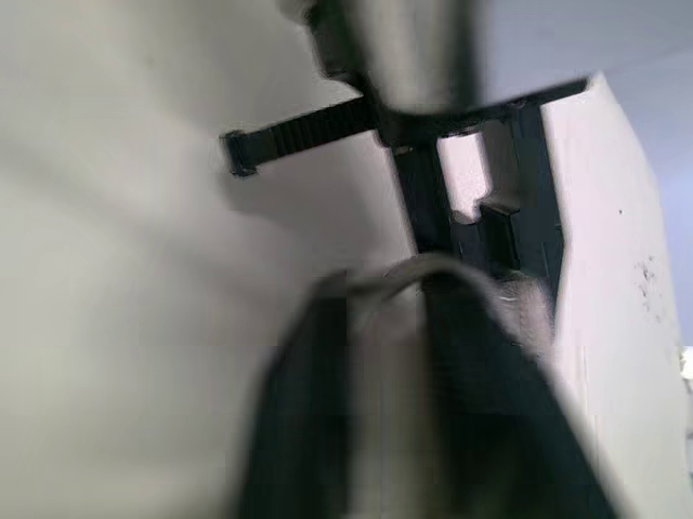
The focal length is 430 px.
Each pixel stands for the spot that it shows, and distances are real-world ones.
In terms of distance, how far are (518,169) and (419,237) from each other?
0.028m

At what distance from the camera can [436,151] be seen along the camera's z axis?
4.28 inches

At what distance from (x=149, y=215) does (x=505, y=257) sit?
85mm

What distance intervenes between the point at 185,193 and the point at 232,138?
0.018 m

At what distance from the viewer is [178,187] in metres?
0.104

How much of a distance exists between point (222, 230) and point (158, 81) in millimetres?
41

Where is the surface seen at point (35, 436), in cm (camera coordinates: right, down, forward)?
(-5.8, 3.4, 8.0)

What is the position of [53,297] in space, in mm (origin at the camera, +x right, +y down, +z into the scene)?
(-57, 8, 84)

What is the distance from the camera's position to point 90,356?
0.086 meters

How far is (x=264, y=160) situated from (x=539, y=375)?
3.16 inches

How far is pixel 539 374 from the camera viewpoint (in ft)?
0.215

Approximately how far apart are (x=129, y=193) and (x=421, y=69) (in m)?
0.071

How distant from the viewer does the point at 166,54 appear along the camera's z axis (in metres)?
0.109

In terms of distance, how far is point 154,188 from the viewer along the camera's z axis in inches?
3.94

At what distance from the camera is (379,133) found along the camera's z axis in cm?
10.7

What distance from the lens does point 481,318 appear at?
0.074m

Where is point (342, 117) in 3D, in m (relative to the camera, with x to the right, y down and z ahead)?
(0.000, -0.036, 0.109)

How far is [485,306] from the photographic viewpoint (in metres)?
0.080
